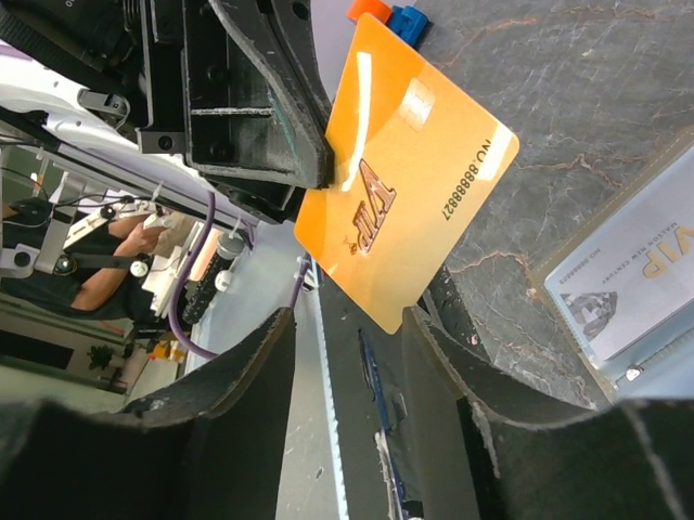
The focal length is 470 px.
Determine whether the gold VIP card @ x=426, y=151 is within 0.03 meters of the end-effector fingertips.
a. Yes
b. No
b
